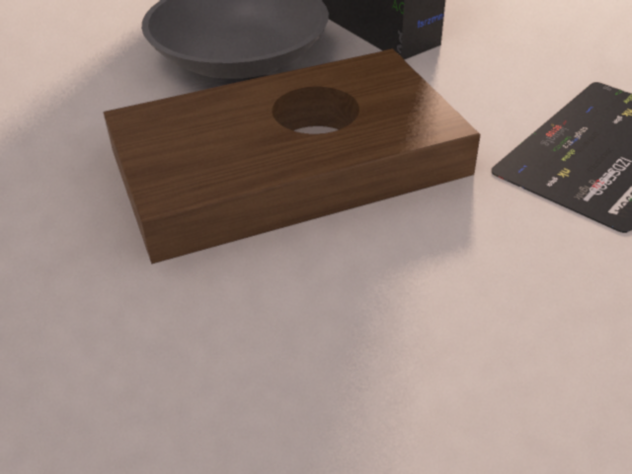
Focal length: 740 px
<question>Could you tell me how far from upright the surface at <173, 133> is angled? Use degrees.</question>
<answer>90</answer>
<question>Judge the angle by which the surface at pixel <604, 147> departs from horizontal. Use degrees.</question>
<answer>0</answer>
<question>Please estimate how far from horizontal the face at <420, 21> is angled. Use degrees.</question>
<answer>90</answer>
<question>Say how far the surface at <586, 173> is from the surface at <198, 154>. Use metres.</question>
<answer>0.14</answer>
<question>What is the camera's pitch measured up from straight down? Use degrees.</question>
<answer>48</answer>
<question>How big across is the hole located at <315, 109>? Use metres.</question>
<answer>0.03</answer>
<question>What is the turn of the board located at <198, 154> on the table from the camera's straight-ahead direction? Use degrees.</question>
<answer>69</answer>
